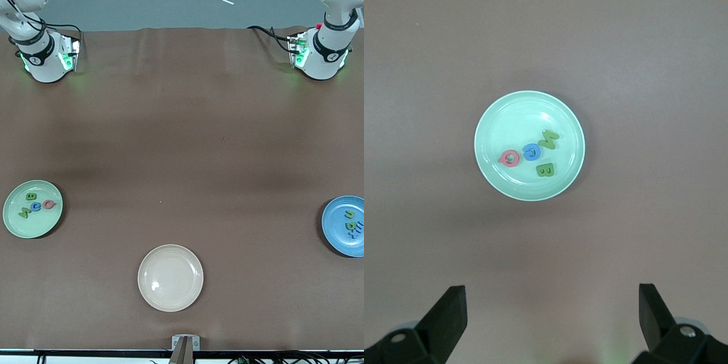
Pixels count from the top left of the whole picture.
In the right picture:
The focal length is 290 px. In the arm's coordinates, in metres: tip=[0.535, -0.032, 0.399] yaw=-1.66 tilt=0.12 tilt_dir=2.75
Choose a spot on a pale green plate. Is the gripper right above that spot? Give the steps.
Pale green plate: at (502, 122)
Going straight down, the gripper lands at: (571, 168)
Error right in the image ≈ -0.125 m
Error up in the image ≈ 0.083 m
Image right, in the arm's axes = (cos(yaw), sin(yaw)) = (cos(-1.66), sin(-1.66)) = (-0.089, -0.996)
Image up, in the arm's axes = (-sin(yaw), cos(yaw)) = (0.996, -0.089)
Move = error right × image right + error up × image up = -0.125 × (-0.089, -0.996) + 0.083 × (0.996, -0.089) = (0.094, 0.117) m
Goal = tip + move = (0.535, -0.032) + (0.094, 0.117) = (0.629, 0.085) m
Distance to move = √(0.094² + 0.117²) = 0.150 m
Lined up (within 0.02 m)? 0.150 ≥ 0.02, so no
